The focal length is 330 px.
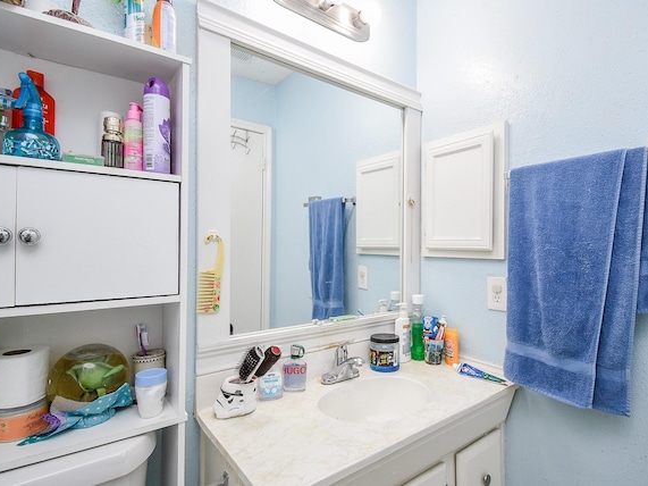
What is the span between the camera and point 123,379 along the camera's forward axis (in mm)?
793

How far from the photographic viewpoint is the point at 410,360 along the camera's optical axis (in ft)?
4.43

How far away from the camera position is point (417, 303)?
4.56 ft

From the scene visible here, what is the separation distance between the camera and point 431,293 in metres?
1.44

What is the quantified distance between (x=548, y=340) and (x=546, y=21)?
1034mm

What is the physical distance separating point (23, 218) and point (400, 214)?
1231mm

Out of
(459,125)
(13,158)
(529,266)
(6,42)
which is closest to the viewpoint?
(13,158)

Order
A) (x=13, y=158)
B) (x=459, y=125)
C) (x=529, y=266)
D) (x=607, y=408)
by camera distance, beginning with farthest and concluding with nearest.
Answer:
(x=459, y=125) → (x=529, y=266) → (x=607, y=408) → (x=13, y=158)

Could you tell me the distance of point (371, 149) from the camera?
4.72 ft

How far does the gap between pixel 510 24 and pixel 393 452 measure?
56.6 inches

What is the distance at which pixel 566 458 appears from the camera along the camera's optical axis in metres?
1.03

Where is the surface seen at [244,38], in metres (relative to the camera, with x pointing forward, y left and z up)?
(1.02, 0.24, 0.62)

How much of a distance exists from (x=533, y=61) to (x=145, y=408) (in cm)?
152

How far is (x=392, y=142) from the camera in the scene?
1.47 m

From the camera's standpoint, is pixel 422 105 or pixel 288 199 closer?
pixel 288 199

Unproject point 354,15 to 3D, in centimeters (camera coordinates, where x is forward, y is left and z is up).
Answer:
(128, -12, 87)

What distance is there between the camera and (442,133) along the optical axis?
142cm

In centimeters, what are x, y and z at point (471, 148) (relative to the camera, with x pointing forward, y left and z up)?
(128, -57, 37)

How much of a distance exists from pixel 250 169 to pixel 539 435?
4.23ft

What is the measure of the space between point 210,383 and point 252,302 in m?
0.26

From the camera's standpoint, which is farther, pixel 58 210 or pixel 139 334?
pixel 139 334

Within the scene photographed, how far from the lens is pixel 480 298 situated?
1265 millimetres

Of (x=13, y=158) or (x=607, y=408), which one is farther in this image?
(x=607, y=408)
